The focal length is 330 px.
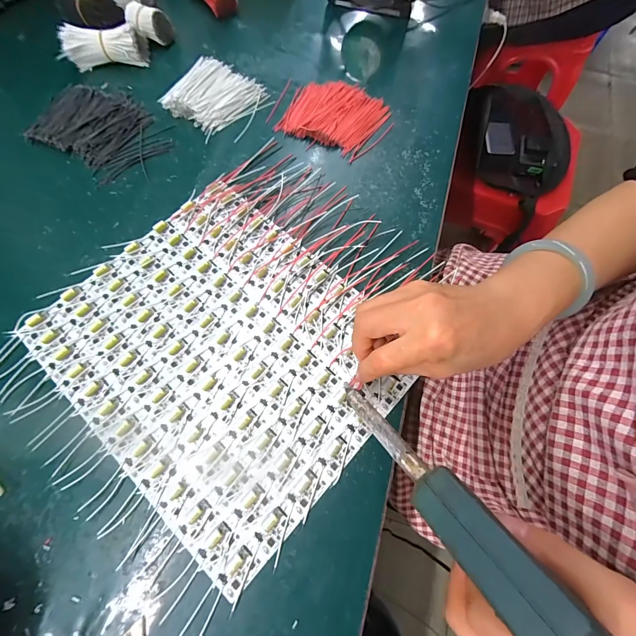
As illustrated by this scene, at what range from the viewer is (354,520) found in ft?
0.820

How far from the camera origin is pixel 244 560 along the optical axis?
23.7 centimetres

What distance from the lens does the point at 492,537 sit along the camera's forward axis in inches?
5.79

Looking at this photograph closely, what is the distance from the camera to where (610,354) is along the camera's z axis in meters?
0.220

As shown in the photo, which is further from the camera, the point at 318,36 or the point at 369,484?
the point at 318,36

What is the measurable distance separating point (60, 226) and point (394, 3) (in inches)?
20.02

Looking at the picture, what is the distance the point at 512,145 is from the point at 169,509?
30.03 inches

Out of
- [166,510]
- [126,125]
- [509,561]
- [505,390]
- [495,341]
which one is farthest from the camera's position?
[126,125]

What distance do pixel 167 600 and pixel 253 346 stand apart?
0.626 feet

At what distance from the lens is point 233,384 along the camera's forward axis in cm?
28.0

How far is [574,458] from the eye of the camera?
224 millimetres

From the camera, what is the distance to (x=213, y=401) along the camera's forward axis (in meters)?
0.276

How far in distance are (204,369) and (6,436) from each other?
163 millimetres

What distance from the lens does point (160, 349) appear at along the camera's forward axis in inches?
11.38

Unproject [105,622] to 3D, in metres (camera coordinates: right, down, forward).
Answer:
(-0.148, 0.212, 0.227)

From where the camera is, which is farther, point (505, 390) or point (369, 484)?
point (505, 390)

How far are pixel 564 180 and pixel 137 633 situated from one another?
0.867 meters

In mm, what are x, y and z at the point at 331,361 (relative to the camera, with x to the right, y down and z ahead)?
(12, 39, 288)

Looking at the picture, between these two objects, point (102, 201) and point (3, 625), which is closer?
point (3, 625)

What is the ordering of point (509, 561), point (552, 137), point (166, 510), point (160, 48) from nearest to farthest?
point (509, 561) → point (166, 510) → point (160, 48) → point (552, 137)

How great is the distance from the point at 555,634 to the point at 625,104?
213.4cm

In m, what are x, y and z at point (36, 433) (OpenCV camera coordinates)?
(-0.227, 0.094, 0.263)

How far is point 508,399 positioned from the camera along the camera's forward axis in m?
0.318
